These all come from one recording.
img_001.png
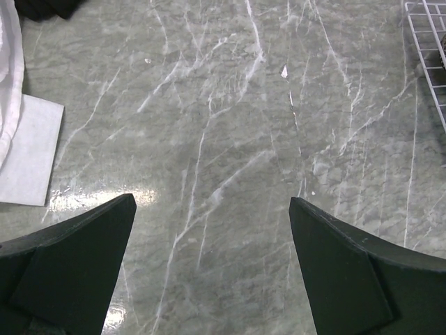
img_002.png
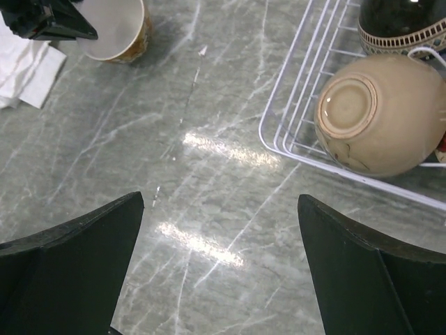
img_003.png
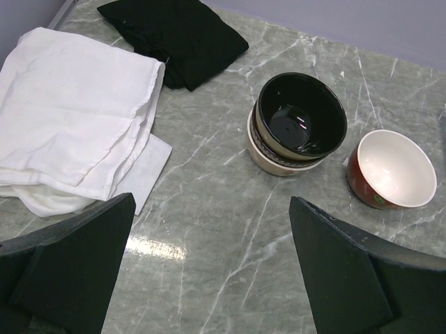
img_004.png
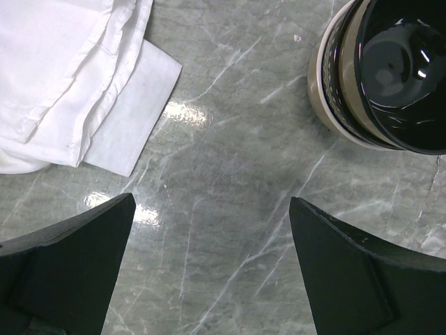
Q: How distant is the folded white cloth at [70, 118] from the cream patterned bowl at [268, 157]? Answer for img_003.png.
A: about 26 cm
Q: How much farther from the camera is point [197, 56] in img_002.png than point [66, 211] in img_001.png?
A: 13 cm
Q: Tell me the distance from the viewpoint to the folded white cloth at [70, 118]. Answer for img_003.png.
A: about 35 cm
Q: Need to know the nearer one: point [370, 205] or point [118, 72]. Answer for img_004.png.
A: point [118, 72]
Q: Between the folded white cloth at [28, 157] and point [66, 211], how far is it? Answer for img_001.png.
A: about 6 cm
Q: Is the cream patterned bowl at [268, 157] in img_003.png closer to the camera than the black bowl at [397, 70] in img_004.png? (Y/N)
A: N
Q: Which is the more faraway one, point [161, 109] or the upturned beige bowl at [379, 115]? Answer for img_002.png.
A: point [161, 109]
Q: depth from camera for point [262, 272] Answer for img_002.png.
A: about 33 cm
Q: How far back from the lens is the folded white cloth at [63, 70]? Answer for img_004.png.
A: about 20 cm
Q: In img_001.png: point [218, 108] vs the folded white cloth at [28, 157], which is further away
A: point [218, 108]
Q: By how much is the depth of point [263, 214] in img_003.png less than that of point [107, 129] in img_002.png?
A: 7 cm
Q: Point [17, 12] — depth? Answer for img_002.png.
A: about 33 cm
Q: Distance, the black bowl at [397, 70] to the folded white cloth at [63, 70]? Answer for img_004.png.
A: about 24 cm
